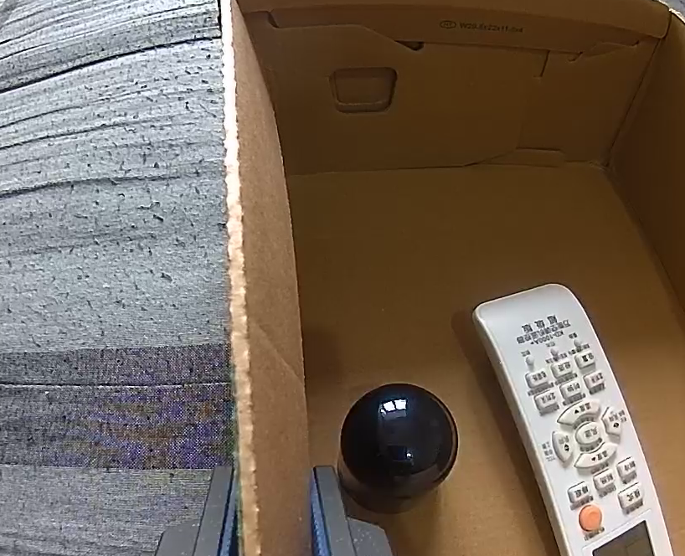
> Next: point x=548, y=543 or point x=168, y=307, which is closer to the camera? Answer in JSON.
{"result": "point x=548, y=543"}
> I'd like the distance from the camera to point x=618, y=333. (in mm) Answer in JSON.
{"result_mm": 219}
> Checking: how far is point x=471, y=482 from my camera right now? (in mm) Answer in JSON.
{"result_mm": 178}
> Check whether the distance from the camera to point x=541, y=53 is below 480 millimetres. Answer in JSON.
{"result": true}
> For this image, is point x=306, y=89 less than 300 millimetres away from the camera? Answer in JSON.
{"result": true}
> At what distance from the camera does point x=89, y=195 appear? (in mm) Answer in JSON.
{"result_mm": 254}
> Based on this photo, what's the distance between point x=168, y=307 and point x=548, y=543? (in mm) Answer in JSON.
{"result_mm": 185}
